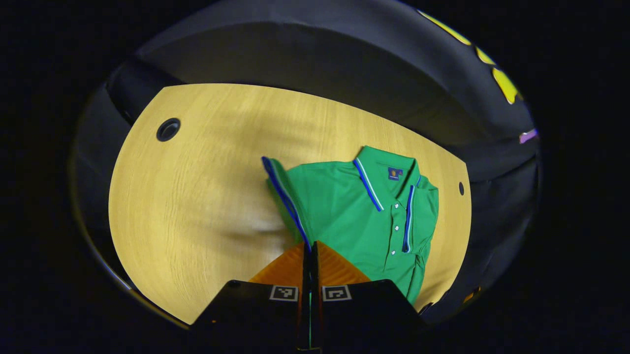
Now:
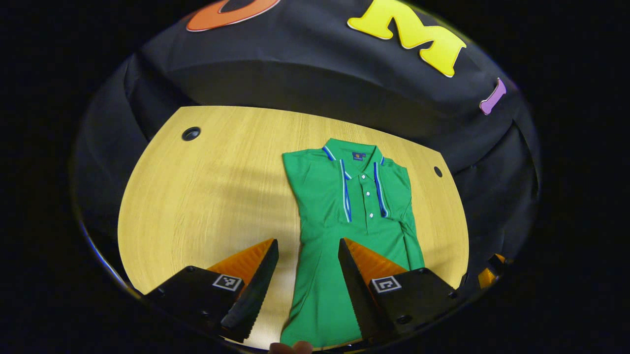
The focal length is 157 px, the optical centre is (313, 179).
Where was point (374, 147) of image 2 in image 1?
[413, 161]
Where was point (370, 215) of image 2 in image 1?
[392, 252]
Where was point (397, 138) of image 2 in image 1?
[434, 145]
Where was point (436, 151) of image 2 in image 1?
[462, 162]
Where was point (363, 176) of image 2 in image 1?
[396, 205]
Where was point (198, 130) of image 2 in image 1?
[177, 123]
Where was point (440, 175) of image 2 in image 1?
[462, 192]
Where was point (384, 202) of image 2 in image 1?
[409, 236]
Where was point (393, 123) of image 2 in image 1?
[436, 129]
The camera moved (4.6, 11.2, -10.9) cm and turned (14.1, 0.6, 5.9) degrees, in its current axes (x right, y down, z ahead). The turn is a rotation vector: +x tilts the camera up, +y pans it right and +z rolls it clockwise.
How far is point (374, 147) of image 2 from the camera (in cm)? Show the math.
In image 1: (413, 161)
Lens distortion: too large to triangulate
Depth by eye ≈ 42.8 cm
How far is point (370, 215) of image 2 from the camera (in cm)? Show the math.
In image 1: (392, 252)
Lens distortion: too large to triangulate
Depth by eye ≈ 31.0 cm
